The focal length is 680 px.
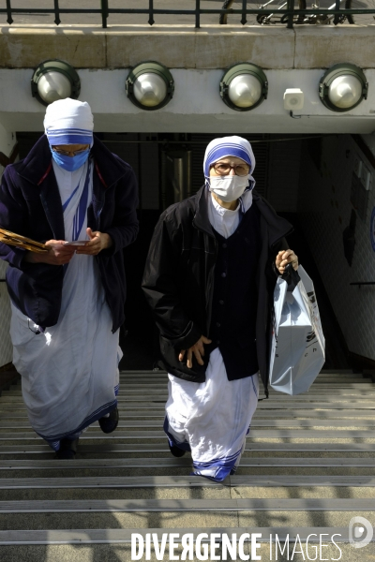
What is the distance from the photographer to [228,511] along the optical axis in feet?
9.62

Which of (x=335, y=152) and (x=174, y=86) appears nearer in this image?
(x=174, y=86)

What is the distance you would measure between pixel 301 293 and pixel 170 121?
3.49 metres

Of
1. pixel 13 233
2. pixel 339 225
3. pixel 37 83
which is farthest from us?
pixel 339 225

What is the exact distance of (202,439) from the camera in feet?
11.5

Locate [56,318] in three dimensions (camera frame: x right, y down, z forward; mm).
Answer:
(-663, 193, 3449)

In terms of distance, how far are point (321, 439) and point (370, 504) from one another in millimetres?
1205

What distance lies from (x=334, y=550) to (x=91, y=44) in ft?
15.0

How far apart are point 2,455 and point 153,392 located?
227 cm

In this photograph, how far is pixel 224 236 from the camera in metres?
3.27

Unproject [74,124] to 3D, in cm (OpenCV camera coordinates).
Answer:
(-53, -74, 321)

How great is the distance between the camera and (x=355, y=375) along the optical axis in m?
7.57

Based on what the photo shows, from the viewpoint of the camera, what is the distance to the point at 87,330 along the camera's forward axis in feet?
11.7

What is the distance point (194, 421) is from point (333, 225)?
6520 mm

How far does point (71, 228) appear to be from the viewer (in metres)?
3.43

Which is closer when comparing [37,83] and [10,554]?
[10,554]

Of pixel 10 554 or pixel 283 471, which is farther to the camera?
pixel 283 471

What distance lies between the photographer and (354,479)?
3465 millimetres

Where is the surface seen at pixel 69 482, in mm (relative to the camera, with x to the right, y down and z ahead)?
(-571, 980, 3301)

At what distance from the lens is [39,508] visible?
2939mm

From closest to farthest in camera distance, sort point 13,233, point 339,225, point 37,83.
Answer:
1. point 13,233
2. point 37,83
3. point 339,225

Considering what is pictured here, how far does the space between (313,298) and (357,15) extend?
446cm

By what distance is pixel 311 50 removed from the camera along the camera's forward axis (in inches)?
228
